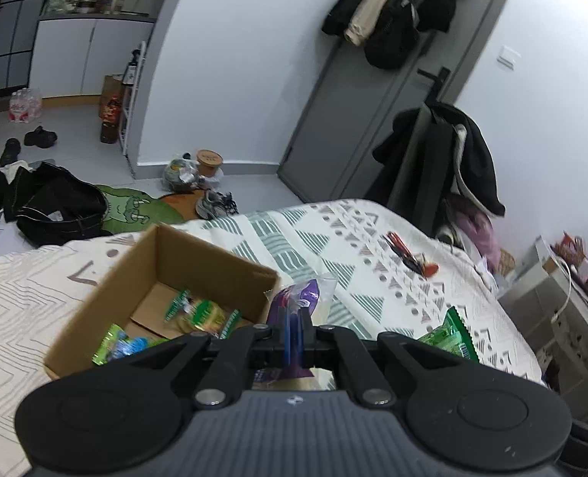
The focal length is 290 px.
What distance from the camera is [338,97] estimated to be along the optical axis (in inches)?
55.04

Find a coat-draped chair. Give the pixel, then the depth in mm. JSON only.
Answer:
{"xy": [442, 163], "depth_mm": 678}

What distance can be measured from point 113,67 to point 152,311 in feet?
7.448

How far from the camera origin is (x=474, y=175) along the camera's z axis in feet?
2.398

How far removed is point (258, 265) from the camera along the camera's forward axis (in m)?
0.288

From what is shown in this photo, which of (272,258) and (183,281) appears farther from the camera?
(272,258)

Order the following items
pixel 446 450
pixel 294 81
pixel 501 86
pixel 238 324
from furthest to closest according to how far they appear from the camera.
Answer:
1. pixel 294 81
2. pixel 501 86
3. pixel 238 324
4. pixel 446 450

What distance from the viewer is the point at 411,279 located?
561mm

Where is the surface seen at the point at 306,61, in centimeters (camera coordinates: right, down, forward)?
(6.5, -95.5, 131.8)

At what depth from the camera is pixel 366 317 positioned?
428 millimetres

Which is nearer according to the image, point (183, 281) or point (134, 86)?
point (183, 281)

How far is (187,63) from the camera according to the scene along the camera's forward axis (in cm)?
98.4

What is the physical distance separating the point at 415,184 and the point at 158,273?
2.456 ft

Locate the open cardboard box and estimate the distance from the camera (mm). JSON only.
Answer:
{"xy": [205, 258], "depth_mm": 295}

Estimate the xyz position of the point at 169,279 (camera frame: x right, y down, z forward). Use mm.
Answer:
(-153, 49, 325)

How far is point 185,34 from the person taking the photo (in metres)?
0.881

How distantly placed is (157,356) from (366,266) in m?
0.499

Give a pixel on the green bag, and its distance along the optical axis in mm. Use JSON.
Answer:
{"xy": [450, 337], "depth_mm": 162}

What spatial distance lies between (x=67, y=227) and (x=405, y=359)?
34.74 inches

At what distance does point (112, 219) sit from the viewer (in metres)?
0.953
